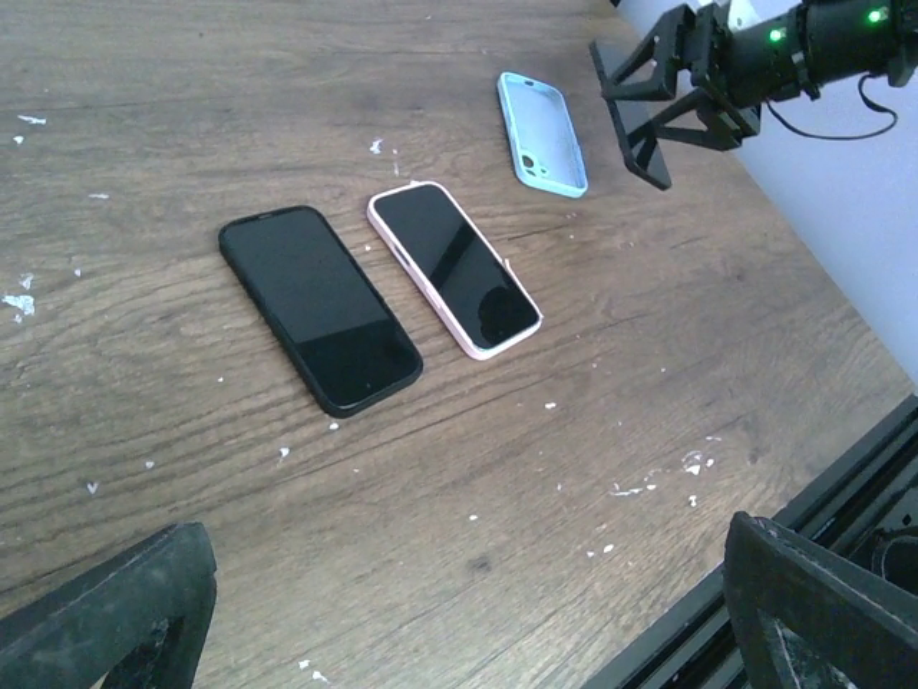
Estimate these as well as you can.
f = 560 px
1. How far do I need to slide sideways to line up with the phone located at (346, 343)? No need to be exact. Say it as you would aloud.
seventy-six millimetres left
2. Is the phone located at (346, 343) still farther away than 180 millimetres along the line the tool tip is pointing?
yes
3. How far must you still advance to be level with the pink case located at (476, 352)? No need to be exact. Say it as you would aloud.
two hundred eighty-nine millimetres
